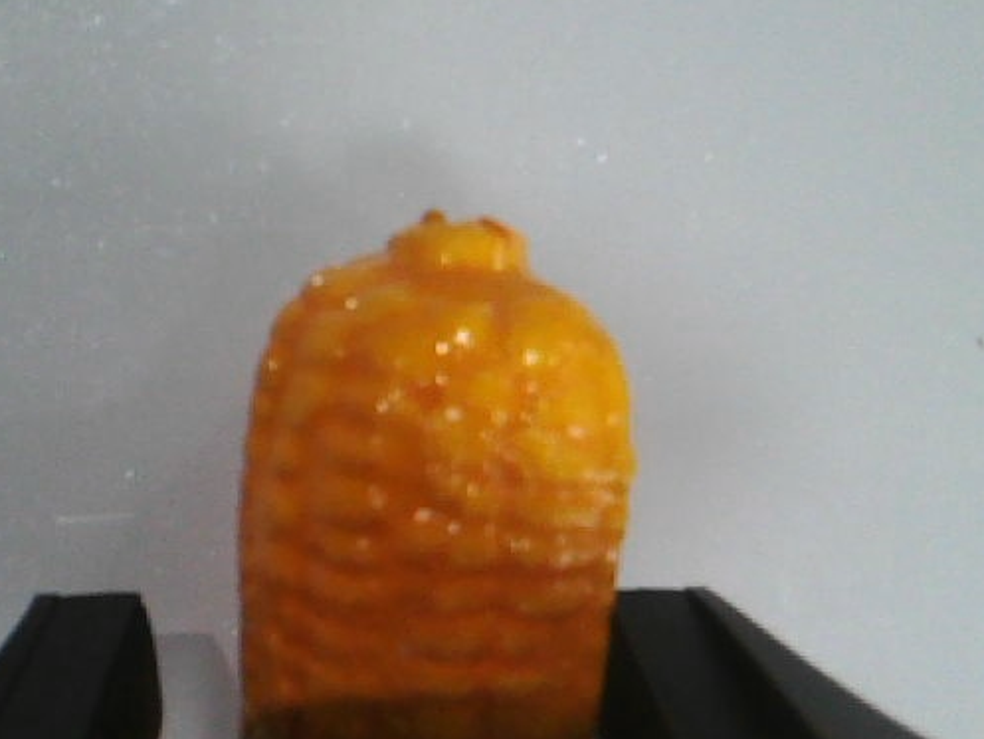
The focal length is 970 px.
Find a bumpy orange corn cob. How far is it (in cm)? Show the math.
Pixel: (442, 456)
Edge pixels: (242, 555), (616, 563)
Size in pixels = √((616 − 242)² + (563 − 555)²) = 374 px
Real size ≈ 3.8 cm
Depth = focal length × real size / size in pixels = 970 × 3.8 / 374 = 9.9 cm
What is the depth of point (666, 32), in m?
0.136
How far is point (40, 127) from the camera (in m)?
0.131
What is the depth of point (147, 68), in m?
0.131
